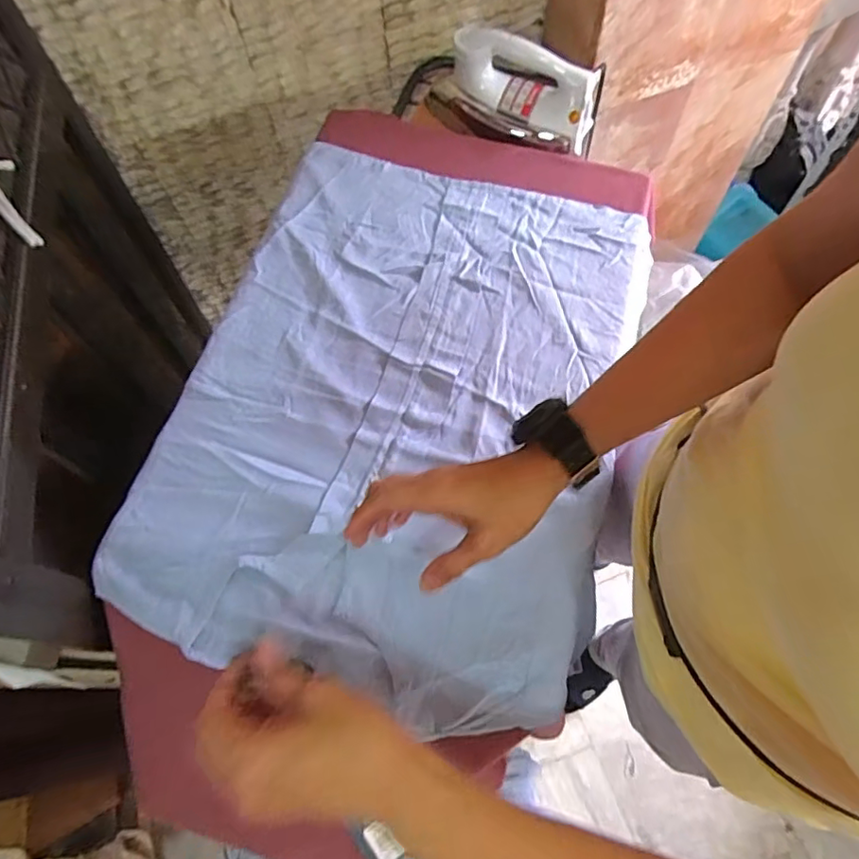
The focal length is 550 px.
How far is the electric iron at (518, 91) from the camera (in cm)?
75.8
